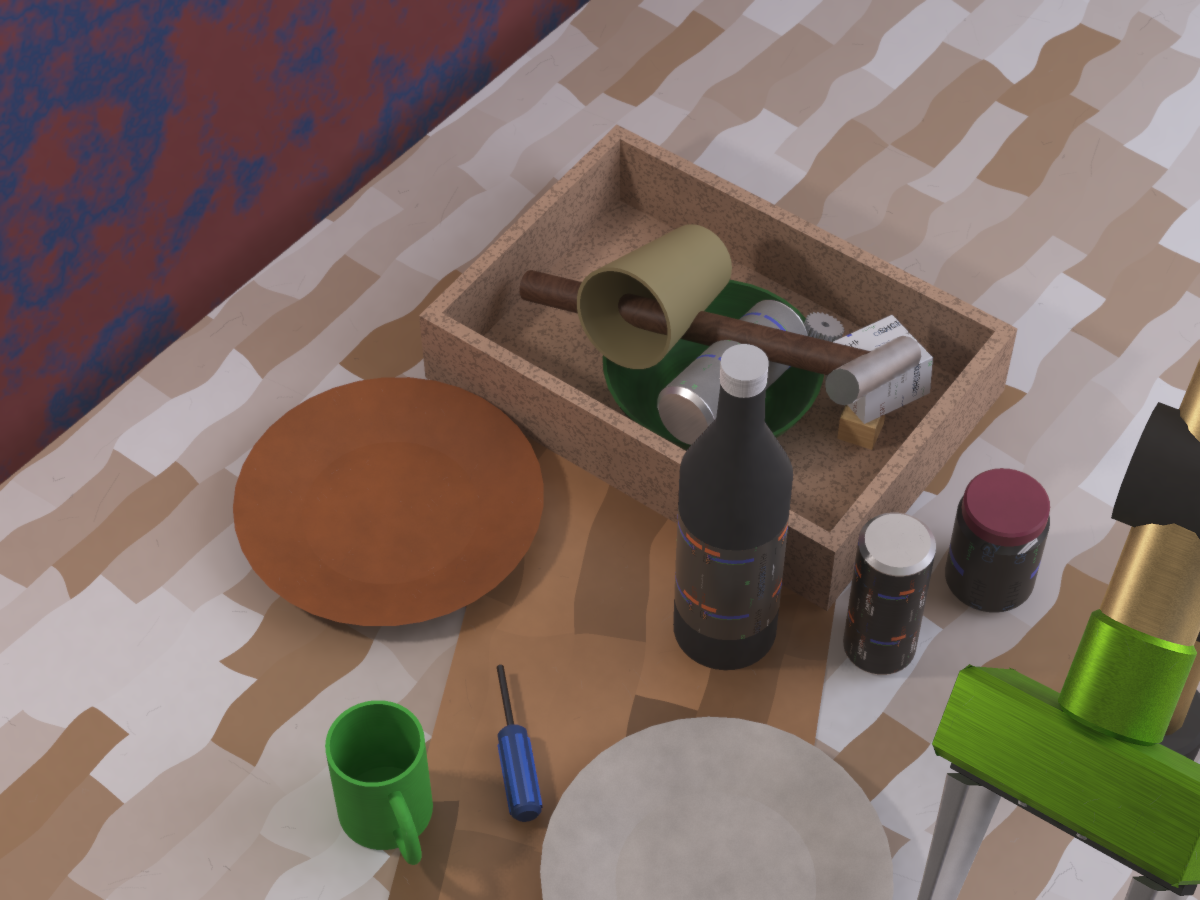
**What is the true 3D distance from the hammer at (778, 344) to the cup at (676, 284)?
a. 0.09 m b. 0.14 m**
a

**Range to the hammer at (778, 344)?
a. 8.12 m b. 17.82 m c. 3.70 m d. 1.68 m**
d

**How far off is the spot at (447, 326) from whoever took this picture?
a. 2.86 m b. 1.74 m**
b

